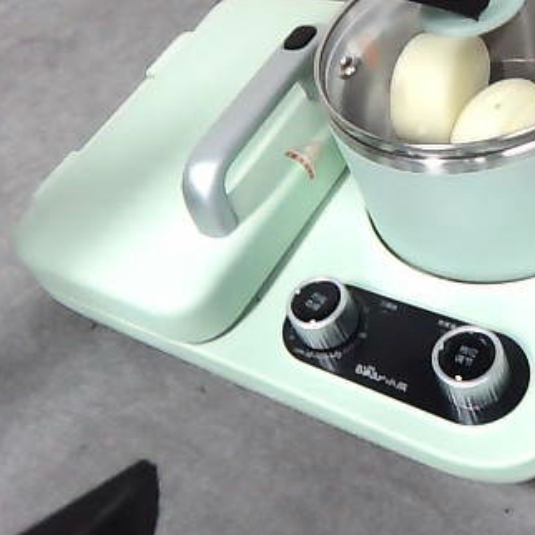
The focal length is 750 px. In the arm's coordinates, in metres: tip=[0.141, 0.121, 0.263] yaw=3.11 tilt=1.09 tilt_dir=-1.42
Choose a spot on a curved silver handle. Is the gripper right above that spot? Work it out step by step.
Curved silver handle: at (206, 196)
Spot straight below the gripper: below the picture
Offset right in the picture ~ -0.128 m
Offset up in the picture ~ 0.231 m
Picture right, in the arm's axes = (cos(yaw), sin(yaw)) = (cos(3.11), sin(3.11)) = (-1.000, 0.032)
Picture up, in the arm's axes = (-sin(yaw), cos(yaw)) = (-0.032, -1.000)
Move = offset right * picture right + offset up * picture up = -0.128 * (-1.000, 0.032) + 0.231 * (-0.032, -1.000) = (0.121, -0.235) m
New position = tip + move = (0.141, 0.121) + (0.121, -0.235) = (0.262, -0.114) m
Distance to move = sqrt(0.121**2 + (-0.235)**2) = 0.264 m
Lined up (within 0.02 m)? 0.264 >= 0.02, so no
